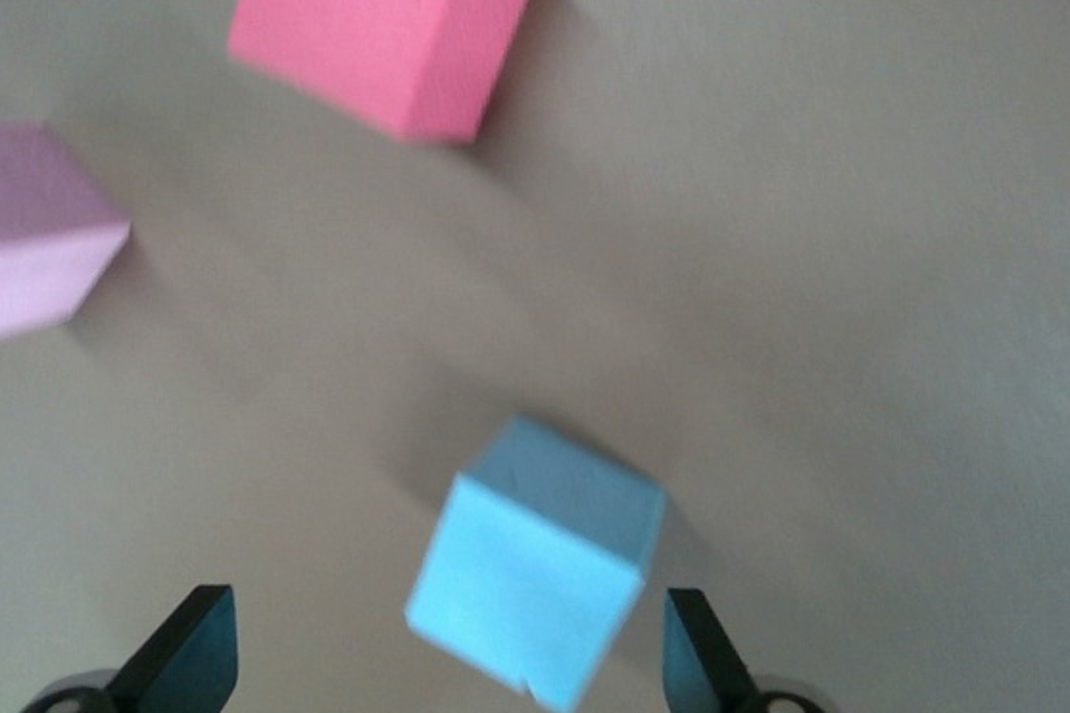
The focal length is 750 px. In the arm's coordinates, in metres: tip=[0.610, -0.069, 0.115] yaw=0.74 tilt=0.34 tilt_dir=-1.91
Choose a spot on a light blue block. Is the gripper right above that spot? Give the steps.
Light blue block: at (535, 571)
Where the gripper would land: (532, 493)
Offset right in the image ≈ 0.003 m
Offset up in the image ≈ -0.020 m
Image right, in the arm's axes = (cos(yaw), sin(yaw)) = (cos(0.74), sin(0.74)) = (0.738, 0.674)
Image up, in the arm's axes = (-sin(yaw), cos(yaw)) = (-0.674, 0.738)
Move = offset right × image right + offset up × image up = 0.003 × (0.738, 0.674) + (-0.020) × (-0.674, 0.738) = (0.016, -0.013) m
Target = tip + move = (0.610, -0.069) + (0.016, -0.013) = (0.626, -0.082) m
Distance to move = √(0.016² + (-0.013)²) = 0.021 m
Lined up (within 0.02 m)? 0.021 ≥ 0.02, so no
